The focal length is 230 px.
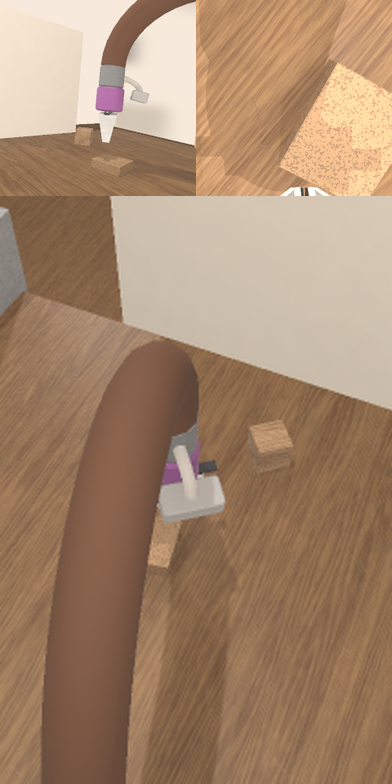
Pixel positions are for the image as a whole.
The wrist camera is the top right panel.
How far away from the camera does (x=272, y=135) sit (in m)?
0.158

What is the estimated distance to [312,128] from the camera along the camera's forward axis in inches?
5.34

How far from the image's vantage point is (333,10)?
0.480ft

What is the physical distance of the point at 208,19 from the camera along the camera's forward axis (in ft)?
0.476

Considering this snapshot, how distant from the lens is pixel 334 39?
0.489 ft

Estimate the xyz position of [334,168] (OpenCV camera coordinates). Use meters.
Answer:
(0.025, 0.043, 0.140)

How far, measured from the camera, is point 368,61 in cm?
15.2

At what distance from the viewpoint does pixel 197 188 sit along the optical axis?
0.532ft

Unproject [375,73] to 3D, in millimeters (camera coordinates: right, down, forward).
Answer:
(54, -16, 153)

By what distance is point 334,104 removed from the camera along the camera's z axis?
134mm

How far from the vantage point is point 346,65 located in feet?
0.498

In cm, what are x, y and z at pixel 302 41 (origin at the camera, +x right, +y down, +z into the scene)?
(0.5, -3.6, 14.9)
